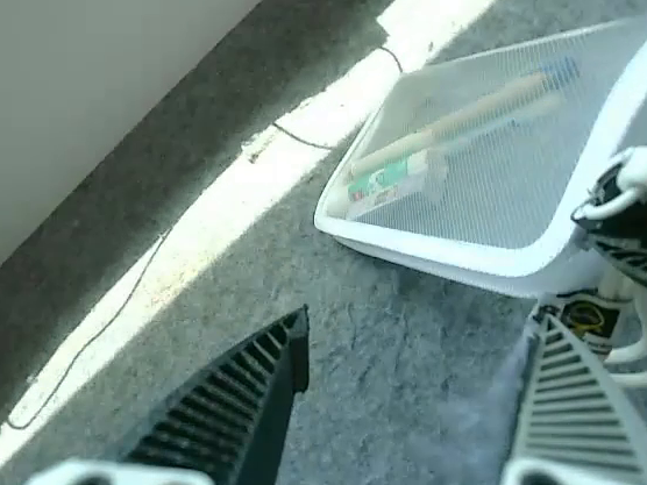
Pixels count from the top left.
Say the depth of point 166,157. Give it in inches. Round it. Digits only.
18
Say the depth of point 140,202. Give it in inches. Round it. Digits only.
17
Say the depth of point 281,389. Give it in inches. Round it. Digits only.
4
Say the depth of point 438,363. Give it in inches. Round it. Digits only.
11
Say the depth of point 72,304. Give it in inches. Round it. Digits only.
17
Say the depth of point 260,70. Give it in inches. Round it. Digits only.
18
